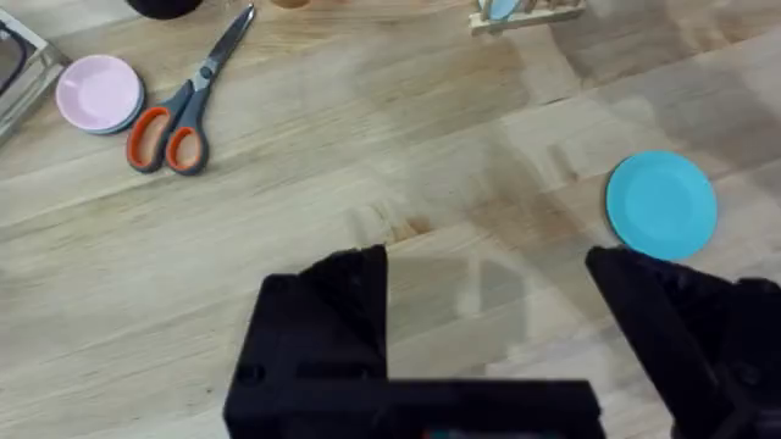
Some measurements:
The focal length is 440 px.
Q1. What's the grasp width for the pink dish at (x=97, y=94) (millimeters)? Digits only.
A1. 86

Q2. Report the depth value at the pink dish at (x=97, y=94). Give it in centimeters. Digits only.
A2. 44.6

